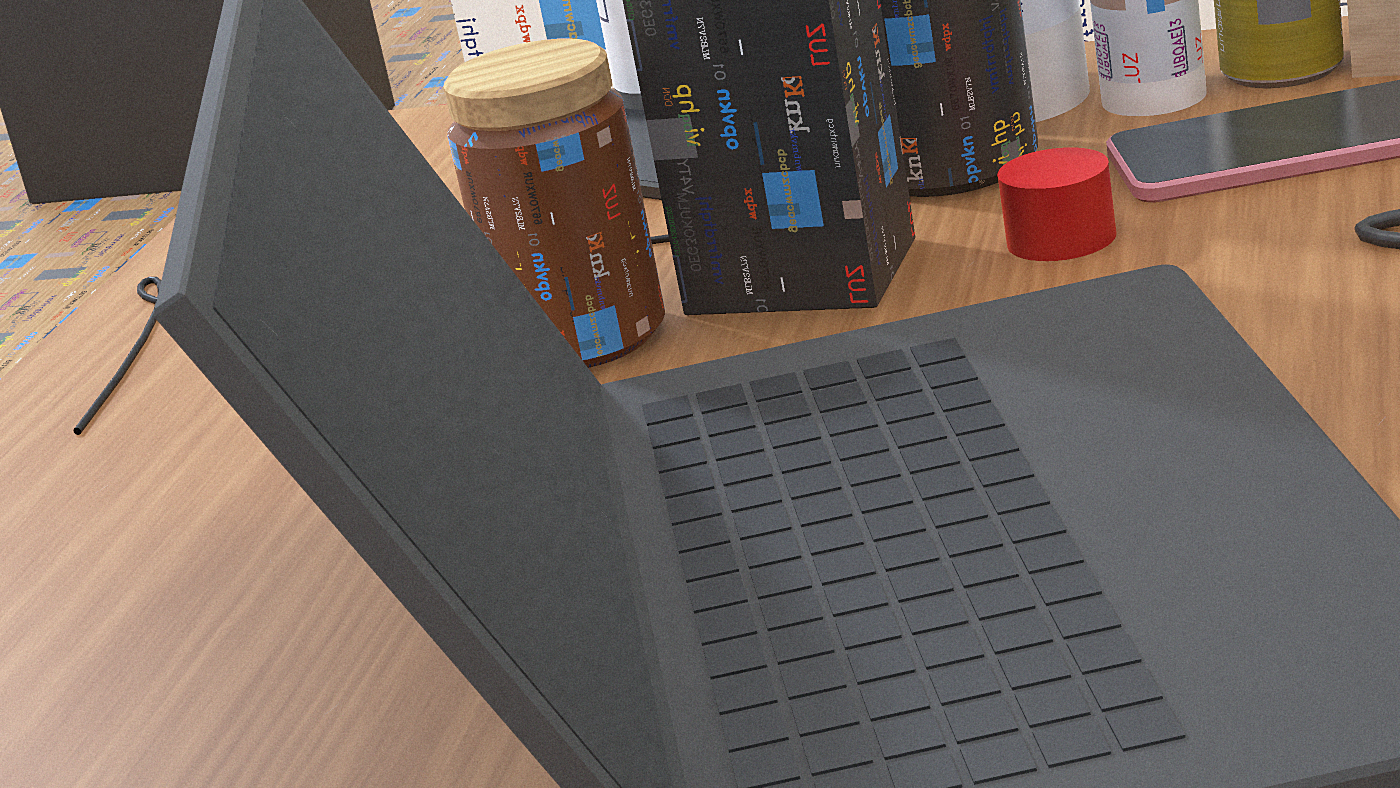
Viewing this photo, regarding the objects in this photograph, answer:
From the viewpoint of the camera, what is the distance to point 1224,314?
85.3 cm

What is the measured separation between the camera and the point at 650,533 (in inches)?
29.69

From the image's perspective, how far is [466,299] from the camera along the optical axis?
743 mm

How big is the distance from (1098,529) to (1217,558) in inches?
1.57

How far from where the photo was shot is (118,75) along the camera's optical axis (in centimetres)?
357.7

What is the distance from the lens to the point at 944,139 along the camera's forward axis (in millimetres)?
988

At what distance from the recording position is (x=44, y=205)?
3701 millimetres

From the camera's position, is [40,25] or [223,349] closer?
[223,349]

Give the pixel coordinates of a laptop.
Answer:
(788, 496)

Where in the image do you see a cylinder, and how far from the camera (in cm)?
[1057,204], 91.2 cm

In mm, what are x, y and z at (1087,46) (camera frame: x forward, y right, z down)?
(1148, 183, -164)

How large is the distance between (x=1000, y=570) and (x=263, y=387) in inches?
10.32

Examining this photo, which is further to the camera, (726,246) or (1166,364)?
(726,246)

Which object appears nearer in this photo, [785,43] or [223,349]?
[223,349]

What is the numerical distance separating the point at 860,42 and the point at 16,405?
1.207 ft

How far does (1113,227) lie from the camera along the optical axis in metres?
0.93

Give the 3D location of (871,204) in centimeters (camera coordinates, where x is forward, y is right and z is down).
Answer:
(90.7, 6.4, -7.1)

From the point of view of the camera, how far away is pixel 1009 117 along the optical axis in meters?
0.99

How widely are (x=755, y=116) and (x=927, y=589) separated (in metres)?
0.26
